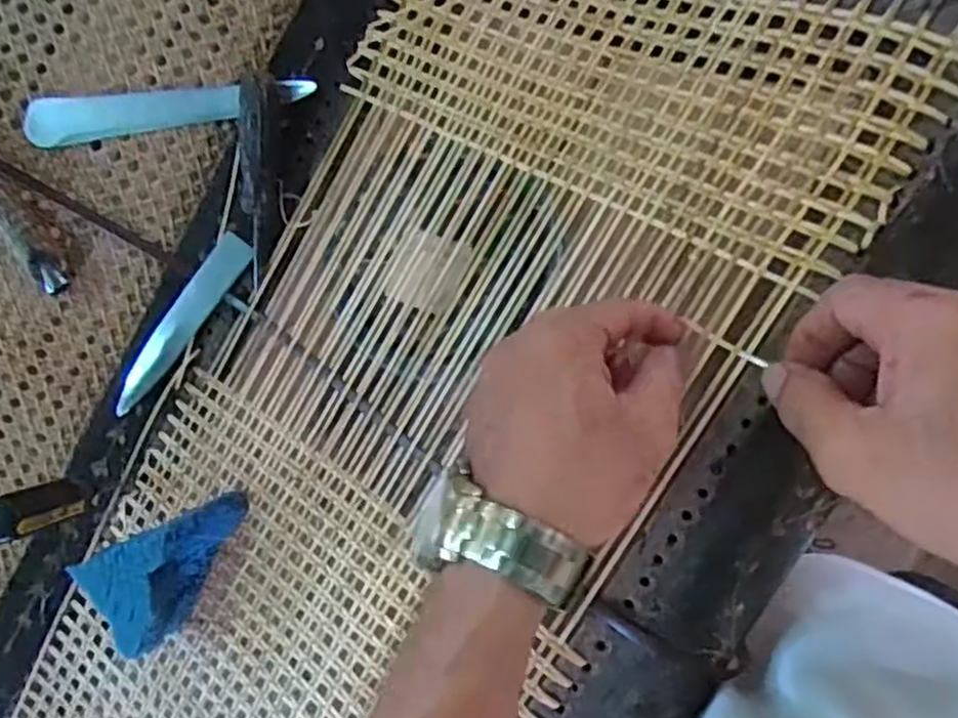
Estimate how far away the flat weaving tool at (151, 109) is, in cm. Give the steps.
Opposite edges: (22, 113), (313, 93)
Physical size across the line of sight ≈ 18.2 cm
Size in the image = √((313 - 22)² + (113 - 93)²) = 292 px
Focal length ≈ 720 px
Depth = focal length × physical size / size in the image = 720 × 18.2 / 292 = 44.9 cm
